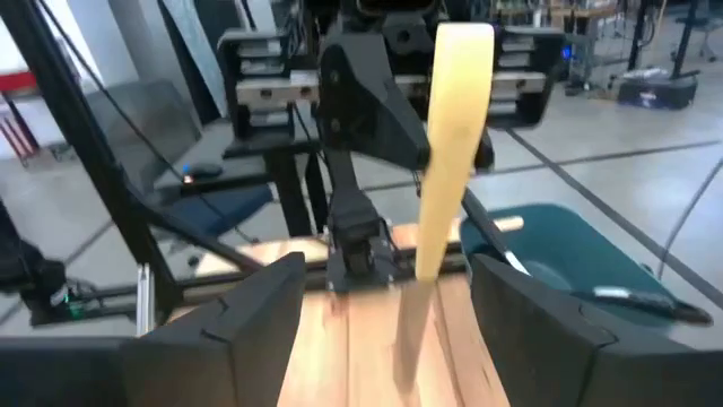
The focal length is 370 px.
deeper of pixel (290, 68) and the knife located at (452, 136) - Pixel (290, 68)
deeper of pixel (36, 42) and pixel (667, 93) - Pixel (667, 93)
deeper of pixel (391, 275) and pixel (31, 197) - Pixel (31, 197)
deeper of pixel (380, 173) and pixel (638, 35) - Pixel (638, 35)
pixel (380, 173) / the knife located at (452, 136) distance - 3.05 m
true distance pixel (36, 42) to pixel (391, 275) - 0.61 m
